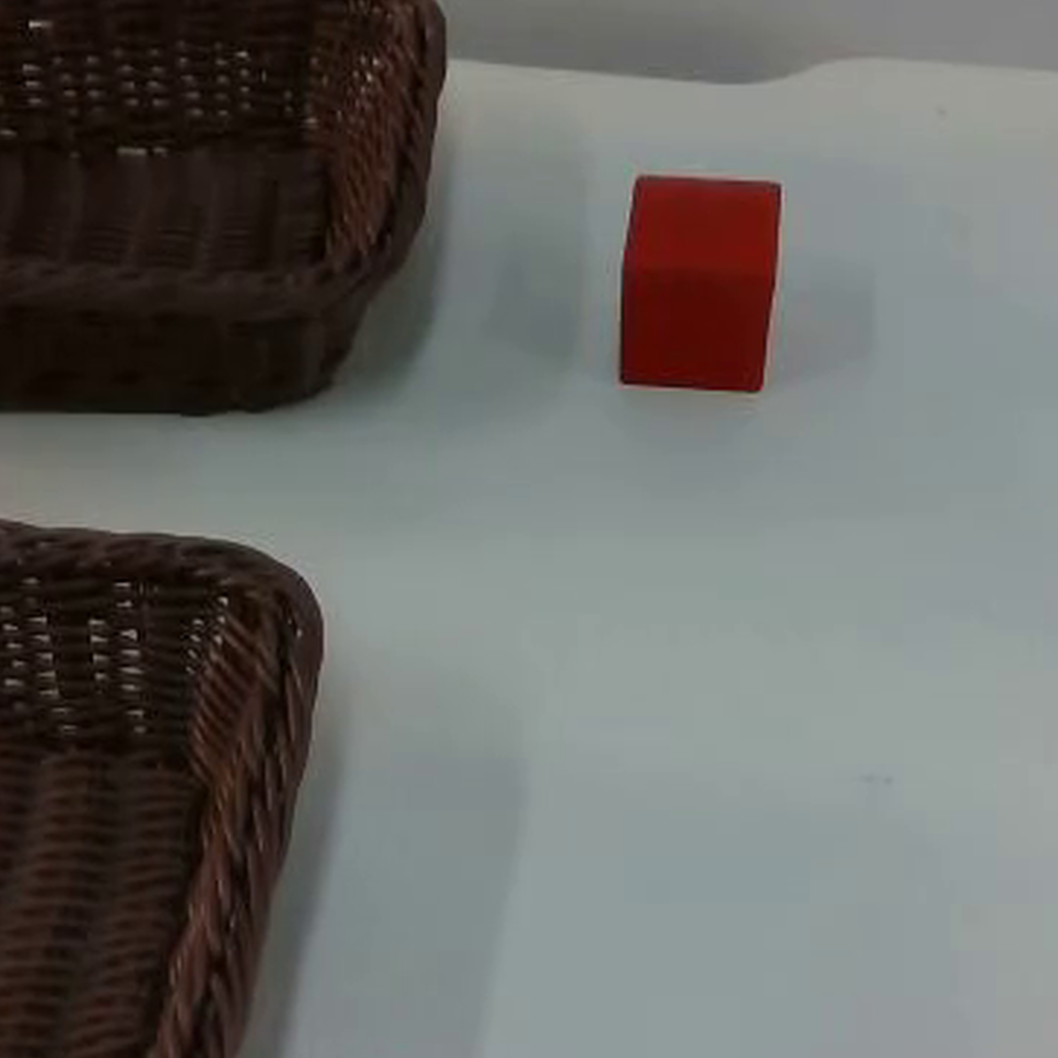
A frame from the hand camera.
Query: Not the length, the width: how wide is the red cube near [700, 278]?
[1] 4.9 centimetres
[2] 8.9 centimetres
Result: [1]
